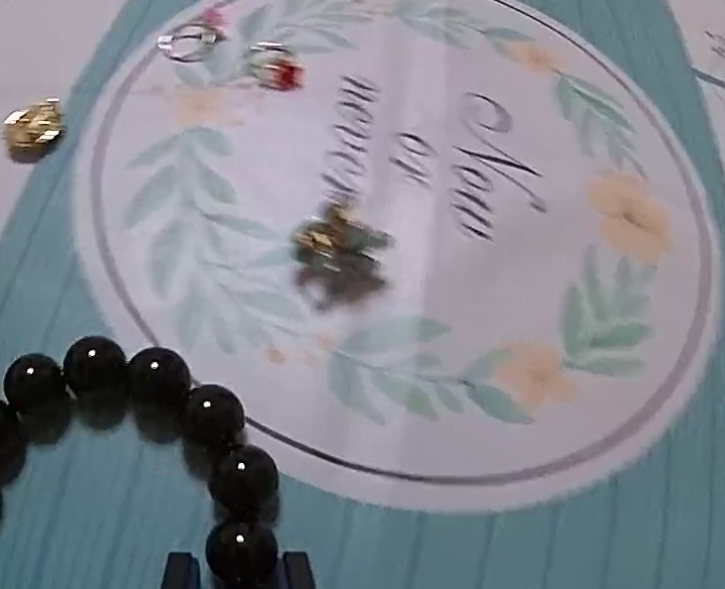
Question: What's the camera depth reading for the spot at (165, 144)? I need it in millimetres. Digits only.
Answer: 172

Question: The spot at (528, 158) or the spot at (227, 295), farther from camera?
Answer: spot at (528, 158)

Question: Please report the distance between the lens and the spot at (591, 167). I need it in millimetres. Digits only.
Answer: 187

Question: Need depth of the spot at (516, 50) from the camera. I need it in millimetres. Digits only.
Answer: 210

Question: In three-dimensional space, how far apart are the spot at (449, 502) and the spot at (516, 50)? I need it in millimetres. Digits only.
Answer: 163

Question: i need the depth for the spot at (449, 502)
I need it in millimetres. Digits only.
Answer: 134

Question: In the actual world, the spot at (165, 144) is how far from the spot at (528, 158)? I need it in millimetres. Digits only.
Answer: 110

